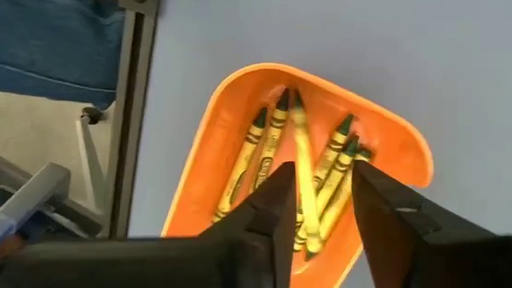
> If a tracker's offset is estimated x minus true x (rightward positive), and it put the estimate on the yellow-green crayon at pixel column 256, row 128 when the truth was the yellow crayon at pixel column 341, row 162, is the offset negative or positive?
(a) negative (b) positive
a
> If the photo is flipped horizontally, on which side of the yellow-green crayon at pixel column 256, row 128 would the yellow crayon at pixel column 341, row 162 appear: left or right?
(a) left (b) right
a
